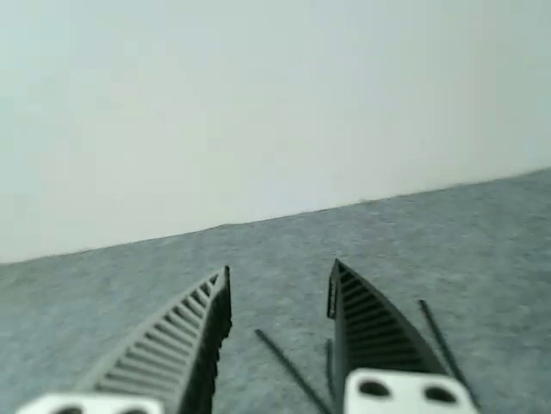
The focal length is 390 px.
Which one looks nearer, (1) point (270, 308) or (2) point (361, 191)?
(1) point (270, 308)

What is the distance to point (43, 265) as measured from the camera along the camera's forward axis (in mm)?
519

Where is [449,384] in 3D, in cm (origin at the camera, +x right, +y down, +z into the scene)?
(3.3, 3.3, 7.3)

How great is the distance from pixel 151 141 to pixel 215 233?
0.14 metres

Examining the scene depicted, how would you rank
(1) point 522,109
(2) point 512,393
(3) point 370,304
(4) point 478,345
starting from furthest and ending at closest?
(1) point 522,109 → (4) point 478,345 → (2) point 512,393 → (3) point 370,304

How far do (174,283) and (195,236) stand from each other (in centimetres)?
9.1

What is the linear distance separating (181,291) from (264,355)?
13.5 cm

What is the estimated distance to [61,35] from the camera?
1.329ft

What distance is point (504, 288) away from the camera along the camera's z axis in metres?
0.33

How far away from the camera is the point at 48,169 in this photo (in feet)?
1.55

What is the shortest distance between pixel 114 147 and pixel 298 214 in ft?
0.79

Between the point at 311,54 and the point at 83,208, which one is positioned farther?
the point at 83,208

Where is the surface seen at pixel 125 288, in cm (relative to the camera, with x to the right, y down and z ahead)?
(-16.6, 9.1, 43.7)

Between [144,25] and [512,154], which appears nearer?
[144,25]

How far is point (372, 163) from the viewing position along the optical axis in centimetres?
48.0

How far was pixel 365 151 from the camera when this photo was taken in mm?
473

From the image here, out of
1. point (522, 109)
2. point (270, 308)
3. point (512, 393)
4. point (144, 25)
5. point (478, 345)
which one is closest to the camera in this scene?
point (512, 393)

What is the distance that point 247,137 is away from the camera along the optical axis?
1.514ft

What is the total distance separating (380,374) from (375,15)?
1.348 feet

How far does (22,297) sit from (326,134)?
0.41 meters

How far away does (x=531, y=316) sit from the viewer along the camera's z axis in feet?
0.99

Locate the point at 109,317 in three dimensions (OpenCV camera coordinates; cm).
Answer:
(-16.7, 11.3, 39.8)

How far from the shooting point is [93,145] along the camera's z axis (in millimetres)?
461
